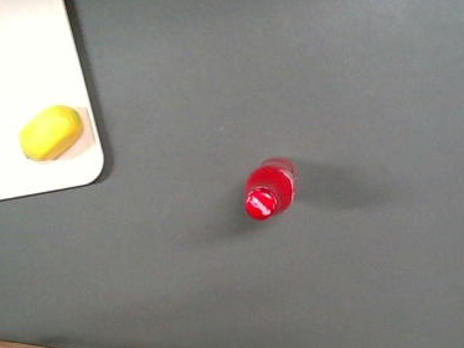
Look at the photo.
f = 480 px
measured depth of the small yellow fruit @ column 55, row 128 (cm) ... 56
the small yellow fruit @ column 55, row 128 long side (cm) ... 8
